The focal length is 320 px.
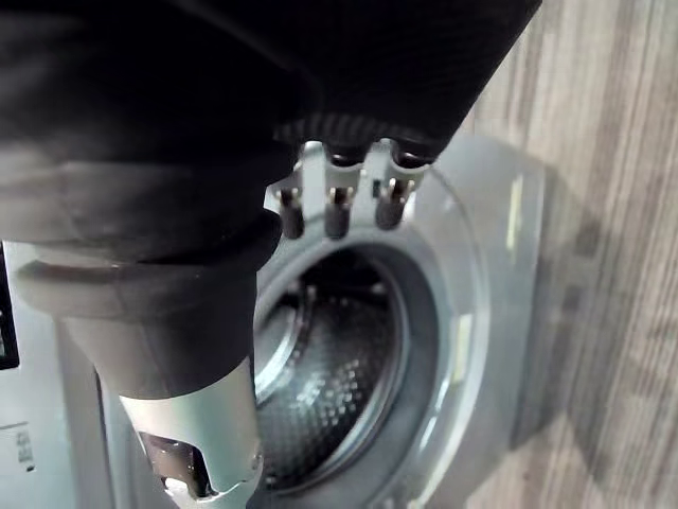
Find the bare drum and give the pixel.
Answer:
(328, 383)

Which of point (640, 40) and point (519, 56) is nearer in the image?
point (640, 40)

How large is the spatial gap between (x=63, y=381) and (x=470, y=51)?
0.23m

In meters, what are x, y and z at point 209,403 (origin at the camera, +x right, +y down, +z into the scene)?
(-0.028, 0.031, 0.074)

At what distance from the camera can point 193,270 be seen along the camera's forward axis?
0.06 metres

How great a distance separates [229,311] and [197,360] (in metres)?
0.01

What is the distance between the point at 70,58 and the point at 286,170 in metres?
0.04

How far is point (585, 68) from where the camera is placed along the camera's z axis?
0.52 metres

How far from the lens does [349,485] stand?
411 millimetres

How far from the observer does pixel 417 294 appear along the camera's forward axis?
0.40m

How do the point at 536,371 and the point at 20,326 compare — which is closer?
the point at 20,326

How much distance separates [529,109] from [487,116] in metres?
0.08

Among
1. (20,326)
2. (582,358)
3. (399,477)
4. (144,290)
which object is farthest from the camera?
(582,358)

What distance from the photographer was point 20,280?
0.06 metres

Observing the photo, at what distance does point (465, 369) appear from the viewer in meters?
0.46

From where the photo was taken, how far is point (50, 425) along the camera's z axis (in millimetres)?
170

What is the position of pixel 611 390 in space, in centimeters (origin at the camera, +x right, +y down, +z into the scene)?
(46.9, 20.6, 52.5)

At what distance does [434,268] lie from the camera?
15.30 inches
